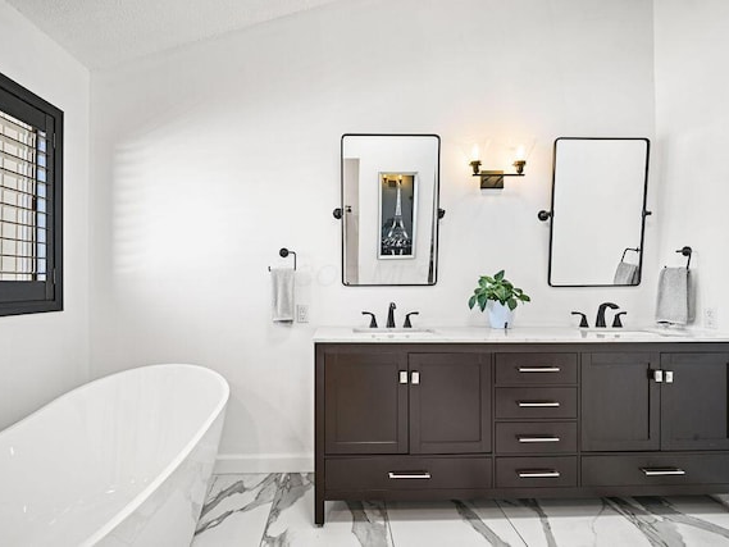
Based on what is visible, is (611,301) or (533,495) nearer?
(533,495)

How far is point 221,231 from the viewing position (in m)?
3.16

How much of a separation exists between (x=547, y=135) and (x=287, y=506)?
8.58 ft

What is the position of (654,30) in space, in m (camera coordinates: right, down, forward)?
(1.80, -1.52, 3.33)

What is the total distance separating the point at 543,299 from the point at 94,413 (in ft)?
8.36

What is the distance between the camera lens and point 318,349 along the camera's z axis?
2540 millimetres

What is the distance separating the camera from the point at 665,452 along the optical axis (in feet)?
8.59

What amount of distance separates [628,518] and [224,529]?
1.92m

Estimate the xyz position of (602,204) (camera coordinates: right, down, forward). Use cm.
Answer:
(145, -42, 325)

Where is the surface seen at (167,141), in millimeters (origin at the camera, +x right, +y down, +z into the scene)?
(-1194, -798, 3157)

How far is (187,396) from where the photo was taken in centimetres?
267

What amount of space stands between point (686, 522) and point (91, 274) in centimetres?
343

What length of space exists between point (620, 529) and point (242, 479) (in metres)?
1.97

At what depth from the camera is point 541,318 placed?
325 centimetres

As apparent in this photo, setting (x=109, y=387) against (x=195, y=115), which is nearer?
(x=109, y=387)

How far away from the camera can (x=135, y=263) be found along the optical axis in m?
3.15

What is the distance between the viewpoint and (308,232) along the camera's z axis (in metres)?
3.18

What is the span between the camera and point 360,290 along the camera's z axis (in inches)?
125

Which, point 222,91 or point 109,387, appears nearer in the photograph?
point 109,387

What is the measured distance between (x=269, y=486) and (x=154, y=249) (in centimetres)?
154

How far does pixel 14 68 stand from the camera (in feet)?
7.99
